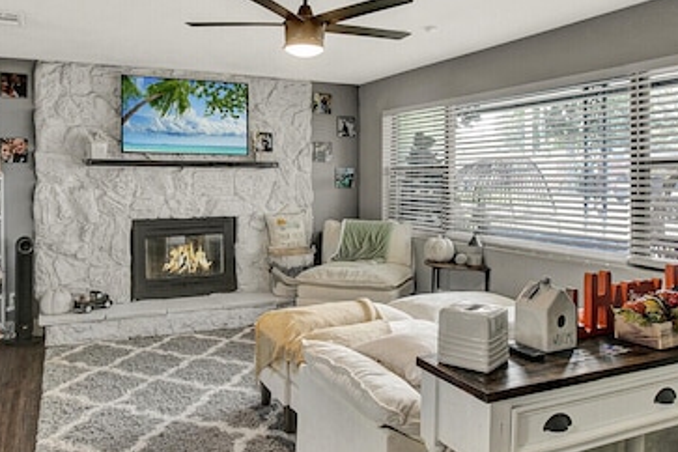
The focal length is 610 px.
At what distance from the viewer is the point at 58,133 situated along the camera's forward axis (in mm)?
5158

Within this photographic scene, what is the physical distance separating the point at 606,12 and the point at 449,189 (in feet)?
6.72

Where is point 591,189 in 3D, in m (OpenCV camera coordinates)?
(1.64, -0.25, 4.00)

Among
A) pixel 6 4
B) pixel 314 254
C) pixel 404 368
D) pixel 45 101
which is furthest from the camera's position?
pixel 314 254

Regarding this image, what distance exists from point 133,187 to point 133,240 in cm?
48

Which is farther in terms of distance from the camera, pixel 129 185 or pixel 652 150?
pixel 129 185

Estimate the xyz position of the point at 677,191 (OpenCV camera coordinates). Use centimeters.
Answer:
(188, -20, 345)

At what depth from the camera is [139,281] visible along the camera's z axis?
5.53m

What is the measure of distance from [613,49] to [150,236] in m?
4.08

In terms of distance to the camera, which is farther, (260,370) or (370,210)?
(370,210)

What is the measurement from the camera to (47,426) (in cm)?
329

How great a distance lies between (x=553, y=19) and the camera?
385cm

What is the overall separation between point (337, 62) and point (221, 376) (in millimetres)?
2793

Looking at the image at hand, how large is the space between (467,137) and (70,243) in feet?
11.8

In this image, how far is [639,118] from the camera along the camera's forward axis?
3.63 meters

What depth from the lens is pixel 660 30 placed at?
3443mm

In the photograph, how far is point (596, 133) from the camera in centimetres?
394

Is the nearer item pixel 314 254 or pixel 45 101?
pixel 45 101

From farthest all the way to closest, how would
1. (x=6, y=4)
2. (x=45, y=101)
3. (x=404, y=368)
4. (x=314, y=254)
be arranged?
(x=314, y=254), (x=45, y=101), (x=6, y=4), (x=404, y=368)

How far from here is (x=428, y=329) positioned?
8.75 feet

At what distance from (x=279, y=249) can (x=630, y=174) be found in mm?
3273

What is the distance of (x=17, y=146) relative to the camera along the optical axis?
508 cm

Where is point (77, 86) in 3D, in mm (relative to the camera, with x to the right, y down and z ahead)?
(-2316, -1233, 5188)
